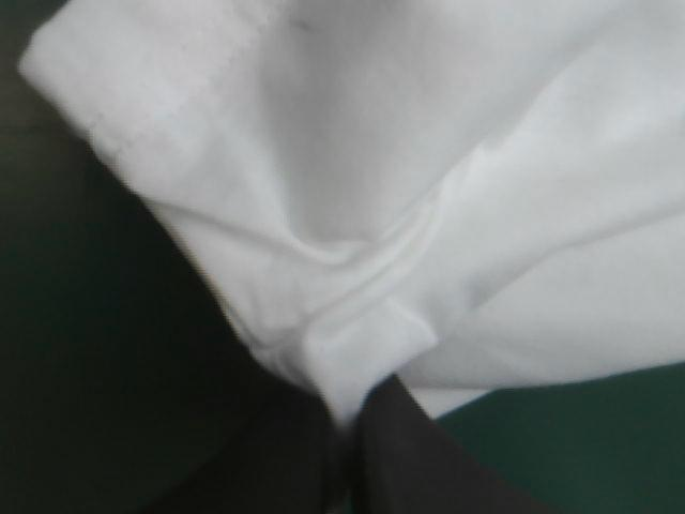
Seen from the camera, the spot at (33, 413) lies at a depth of 4.5 inches.
The range from the camera to the spot at (18, 420) is 4.5 inches.
In camera coordinates, the spot at (298, 431) has a depth of 3.1 inches.
Comparing the spot at (101, 251) with the spot at (614, 395), the nearer to the camera is the spot at (101, 251).
Looking at the spot at (143, 244) and the spot at (463, 463), the camera sits closer to the spot at (463, 463).
